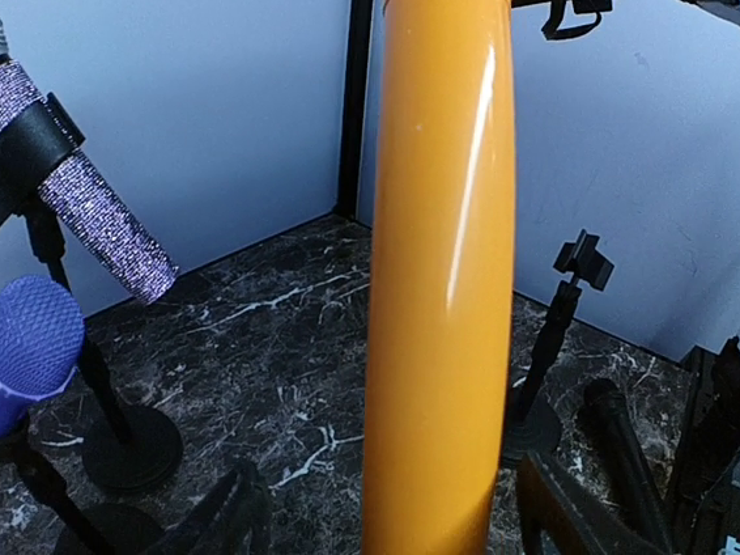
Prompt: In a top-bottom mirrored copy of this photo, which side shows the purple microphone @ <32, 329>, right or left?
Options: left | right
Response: left

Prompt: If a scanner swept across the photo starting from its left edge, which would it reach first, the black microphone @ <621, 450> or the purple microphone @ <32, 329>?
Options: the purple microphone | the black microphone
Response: the purple microphone

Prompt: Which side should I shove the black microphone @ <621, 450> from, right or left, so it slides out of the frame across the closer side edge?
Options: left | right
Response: left

